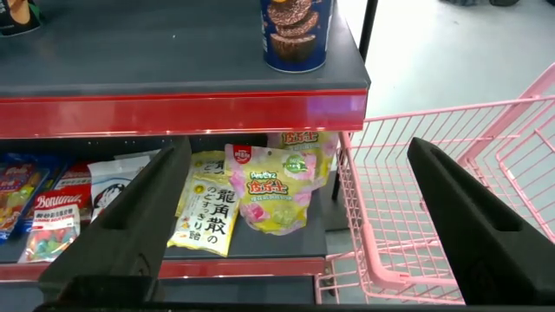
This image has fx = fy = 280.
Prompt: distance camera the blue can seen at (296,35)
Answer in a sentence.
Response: The depth of the blue can seen at (296,35) is 9.9 inches.

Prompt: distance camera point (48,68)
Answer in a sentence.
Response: The depth of point (48,68) is 11.8 inches.

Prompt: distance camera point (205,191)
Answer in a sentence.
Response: The depth of point (205,191) is 26.5 inches.

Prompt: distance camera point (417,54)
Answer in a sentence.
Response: The depth of point (417,54) is 84.6 inches.

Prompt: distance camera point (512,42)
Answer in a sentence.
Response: The depth of point (512,42) is 87.6 inches.

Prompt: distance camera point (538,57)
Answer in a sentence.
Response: The depth of point (538,57) is 82.7 inches.

